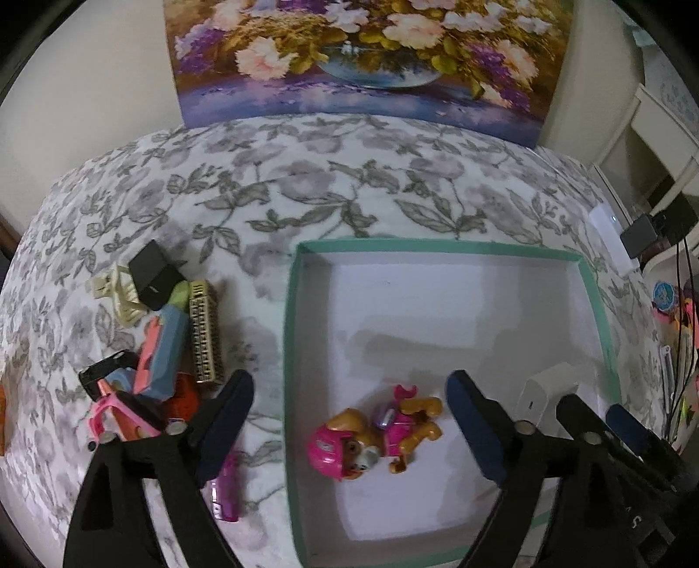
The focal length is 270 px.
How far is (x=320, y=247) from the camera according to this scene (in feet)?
0.639

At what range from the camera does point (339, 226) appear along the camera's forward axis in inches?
9.20

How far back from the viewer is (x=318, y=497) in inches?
5.69

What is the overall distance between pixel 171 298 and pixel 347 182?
200 mm

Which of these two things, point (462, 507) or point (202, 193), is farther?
point (202, 193)

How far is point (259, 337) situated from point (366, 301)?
85mm

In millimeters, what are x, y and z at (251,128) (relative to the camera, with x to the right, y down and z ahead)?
(-137, -243, 306)

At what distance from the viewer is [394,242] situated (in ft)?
0.640

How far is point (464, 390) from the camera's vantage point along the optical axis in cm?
9.2

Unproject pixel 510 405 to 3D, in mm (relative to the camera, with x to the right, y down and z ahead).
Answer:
(127, 83, 171)

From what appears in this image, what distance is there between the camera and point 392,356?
0.612 feet

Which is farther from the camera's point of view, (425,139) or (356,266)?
(425,139)

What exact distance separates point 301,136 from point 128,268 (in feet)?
0.832

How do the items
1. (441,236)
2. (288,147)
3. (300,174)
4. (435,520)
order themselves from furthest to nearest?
(288,147) > (300,174) > (441,236) > (435,520)

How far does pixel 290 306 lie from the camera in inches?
6.86

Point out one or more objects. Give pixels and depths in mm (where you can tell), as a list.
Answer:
- brown comb [203,332]: 172 mm
- black cube [153,273]: 179 mm
- flower painting [371,57]
- pink helmet [327,451]: 127 mm
- teal-rimmed box [437,247]: 201 mm
- charger [546,389]: 135 mm

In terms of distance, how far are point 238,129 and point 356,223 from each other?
25.5 cm

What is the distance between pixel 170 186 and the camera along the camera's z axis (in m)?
0.260
